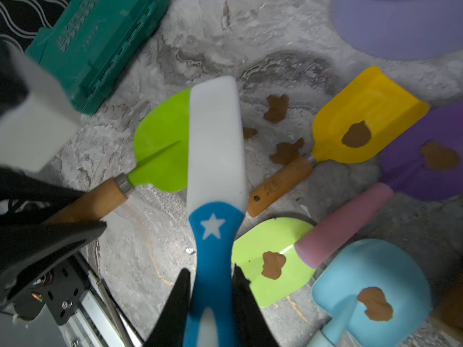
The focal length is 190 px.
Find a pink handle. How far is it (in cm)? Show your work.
Pixel: (330, 234)
Endpoints: (301, 259), (385, 184)
Apparent size = √((385 - 301)² + (259 - 184)²) = 113 px
Actual size ≈ 10.4 cm
Depth = focal length · actual size / apparent size = 190 · 10.4 / 113 = 17.5 cm
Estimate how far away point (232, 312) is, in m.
0.073
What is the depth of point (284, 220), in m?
0.207
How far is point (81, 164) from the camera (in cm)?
33.8
